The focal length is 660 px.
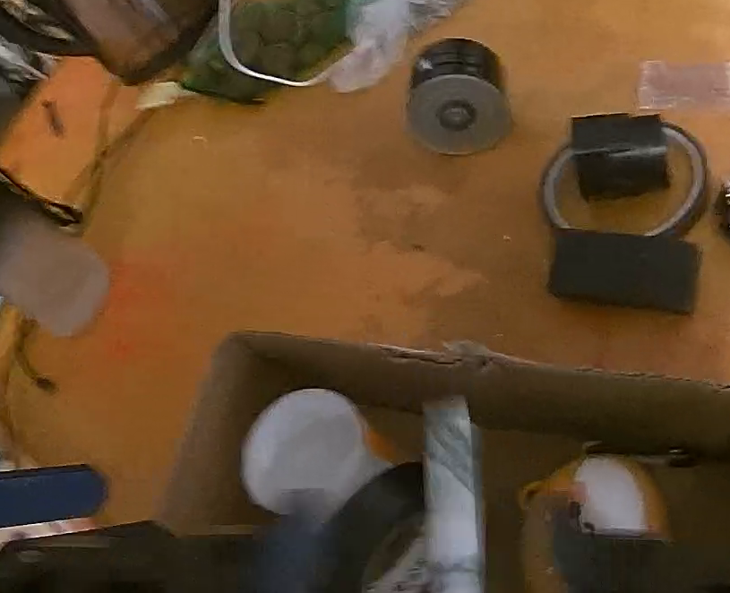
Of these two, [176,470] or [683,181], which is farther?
[683,181]

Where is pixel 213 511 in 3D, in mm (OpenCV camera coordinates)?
(-71, 98, 292)

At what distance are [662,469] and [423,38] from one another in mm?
365

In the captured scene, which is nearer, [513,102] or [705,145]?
[705,145]

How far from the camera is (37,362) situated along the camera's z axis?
51.5 cm

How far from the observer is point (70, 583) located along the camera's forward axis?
76 mm

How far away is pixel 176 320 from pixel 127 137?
28.4cm

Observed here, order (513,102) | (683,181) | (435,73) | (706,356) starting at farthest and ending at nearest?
(513,102) > (435,73) > (683,181) > (706,356)

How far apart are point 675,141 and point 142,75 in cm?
57.9

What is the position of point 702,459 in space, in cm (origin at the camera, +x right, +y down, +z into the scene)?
(13.2, 6.3, 23.4)

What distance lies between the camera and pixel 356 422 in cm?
25.6

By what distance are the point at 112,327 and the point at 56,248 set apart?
75mm

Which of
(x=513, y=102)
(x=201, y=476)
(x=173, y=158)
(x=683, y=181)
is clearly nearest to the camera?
(x=201, y=476)

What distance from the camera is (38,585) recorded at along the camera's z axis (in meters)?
0.076

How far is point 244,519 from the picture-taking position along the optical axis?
0.308 meters

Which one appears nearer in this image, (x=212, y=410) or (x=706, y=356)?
(x=706, y=356)

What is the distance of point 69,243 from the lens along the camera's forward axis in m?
0.486

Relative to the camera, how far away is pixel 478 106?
364 millimetres

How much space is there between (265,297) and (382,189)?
0.323 ft

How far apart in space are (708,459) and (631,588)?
189mm

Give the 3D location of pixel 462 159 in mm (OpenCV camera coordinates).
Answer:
(58, -82, 395)

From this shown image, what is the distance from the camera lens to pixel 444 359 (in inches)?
9.54

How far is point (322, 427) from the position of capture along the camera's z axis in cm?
26.4
